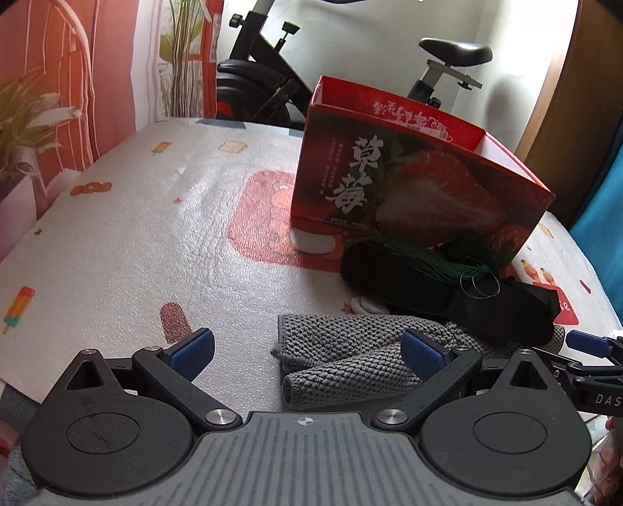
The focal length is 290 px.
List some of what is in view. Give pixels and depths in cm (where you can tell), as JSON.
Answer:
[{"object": "desk", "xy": [117, 241], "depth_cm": 24.4}, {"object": "pink printed curtain", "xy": [58, 78]}, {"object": "grey knitted cloth", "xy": [351, 362], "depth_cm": 15.8}]

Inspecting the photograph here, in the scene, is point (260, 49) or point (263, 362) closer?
point (263, 362)

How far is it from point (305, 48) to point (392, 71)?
0.36 meters

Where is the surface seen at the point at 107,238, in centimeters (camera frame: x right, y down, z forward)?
(-20.3, -2.4, 24.4)

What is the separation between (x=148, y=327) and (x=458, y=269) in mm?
271

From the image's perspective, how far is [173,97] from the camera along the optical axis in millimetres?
524

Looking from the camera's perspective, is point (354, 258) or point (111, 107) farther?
point (111, 107)

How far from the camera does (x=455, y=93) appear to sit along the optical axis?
38.76 inches

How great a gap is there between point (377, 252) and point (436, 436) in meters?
0.23

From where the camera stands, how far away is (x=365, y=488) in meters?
0.04

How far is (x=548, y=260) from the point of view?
1.280 ft

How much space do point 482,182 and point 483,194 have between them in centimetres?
1.6

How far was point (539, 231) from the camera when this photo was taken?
1.537ft

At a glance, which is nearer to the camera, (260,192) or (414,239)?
(414,239)

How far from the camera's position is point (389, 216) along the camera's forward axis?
30.5cm

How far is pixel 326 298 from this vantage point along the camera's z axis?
24.9 centimetres

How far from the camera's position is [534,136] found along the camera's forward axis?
53.7 centimetres

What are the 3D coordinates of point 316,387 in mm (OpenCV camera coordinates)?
(5, 66, 143)
